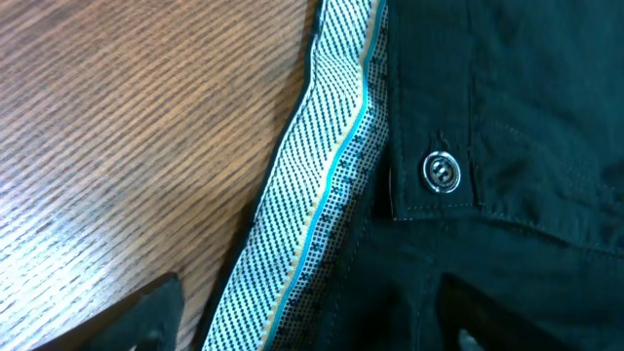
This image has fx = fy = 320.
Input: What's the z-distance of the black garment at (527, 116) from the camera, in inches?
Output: 5.0 in
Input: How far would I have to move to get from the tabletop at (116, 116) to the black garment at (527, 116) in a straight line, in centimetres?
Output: 15.0 cm
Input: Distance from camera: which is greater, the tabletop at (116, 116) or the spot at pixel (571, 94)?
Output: the spot at pixel (571, 94)
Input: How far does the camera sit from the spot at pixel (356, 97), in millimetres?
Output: 104 mm
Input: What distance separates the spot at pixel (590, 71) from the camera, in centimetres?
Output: 13.8 cm
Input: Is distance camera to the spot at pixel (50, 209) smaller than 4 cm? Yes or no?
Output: no
